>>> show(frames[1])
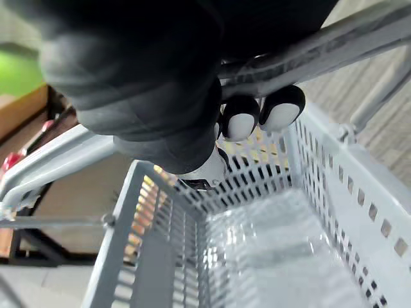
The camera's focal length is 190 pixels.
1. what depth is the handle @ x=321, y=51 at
7.5 cm.
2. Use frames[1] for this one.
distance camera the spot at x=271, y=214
34.9 cm.
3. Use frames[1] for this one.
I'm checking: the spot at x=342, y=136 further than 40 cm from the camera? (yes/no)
No.
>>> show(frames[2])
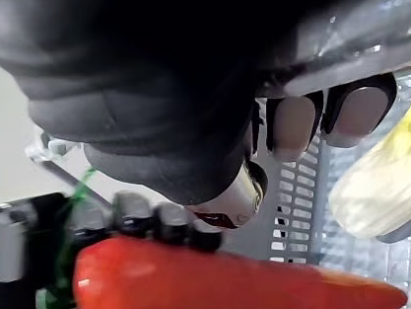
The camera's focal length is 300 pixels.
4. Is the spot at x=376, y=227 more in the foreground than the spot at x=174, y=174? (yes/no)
No.
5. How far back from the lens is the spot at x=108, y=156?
7.6 cm.
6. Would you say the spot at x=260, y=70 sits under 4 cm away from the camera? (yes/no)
No.
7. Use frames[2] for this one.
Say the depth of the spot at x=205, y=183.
8.1 cm.
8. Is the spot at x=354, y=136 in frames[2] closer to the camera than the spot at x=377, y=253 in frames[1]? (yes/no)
Yes.
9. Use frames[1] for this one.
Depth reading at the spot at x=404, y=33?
7.4 cm.
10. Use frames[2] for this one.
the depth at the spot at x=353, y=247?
31.9 cm.
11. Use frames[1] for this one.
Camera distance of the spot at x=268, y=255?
31.5 cm.
